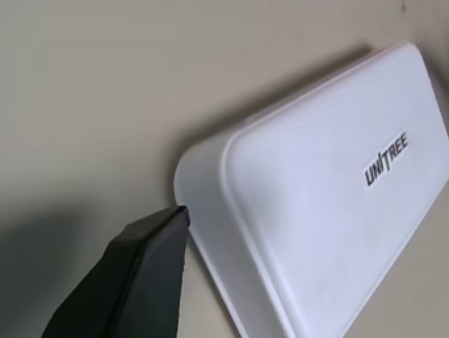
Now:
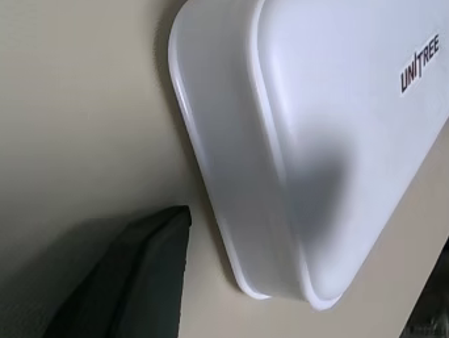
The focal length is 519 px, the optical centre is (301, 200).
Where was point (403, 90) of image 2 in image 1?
[370, 183]
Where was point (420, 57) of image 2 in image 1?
[386, 154]
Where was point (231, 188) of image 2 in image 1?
[227, 270]
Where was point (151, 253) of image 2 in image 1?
on the gripper
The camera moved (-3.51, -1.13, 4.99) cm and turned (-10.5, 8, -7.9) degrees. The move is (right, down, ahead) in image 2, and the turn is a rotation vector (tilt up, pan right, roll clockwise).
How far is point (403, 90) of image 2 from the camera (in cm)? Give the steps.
In image 1: (370, 183)
Lens distortion: small
Without the rotation = (370, 183) rotated by (10.5, -8, 7.9) degrees = (306, 92)
Parallax in x = 306 - 403 = -97 px
Pixels from centre = 306 - 301 = 5 px
Depth = (focal length * move right - pixels from centre * move ahead) / parallax = (519 * (-3.51) - 5 * 4.99) / (-97) = (-1821.69 - 24.95) / (-97) = -1846.64 / (-97) = 19.0 cm
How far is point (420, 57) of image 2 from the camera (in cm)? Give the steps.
In image 1: (386, 154)
Lens distortion: small
Without the rotation = (386, 154) rotated by (10.5, -8, 7.9) degrees = (327, 64)
Parallax in x = 327 - 420 = -93 px
Pixels from centre = 327 - 301 = 26 px
Depth = (focal length * move right - pixels from centre * move ahead) / parallax = (519 * (-3.51) - 26 * 4.99) / (-93) = (-1821.69 - 129.74) / (-93) = -1951.43 / (-93) = 21.0 cm
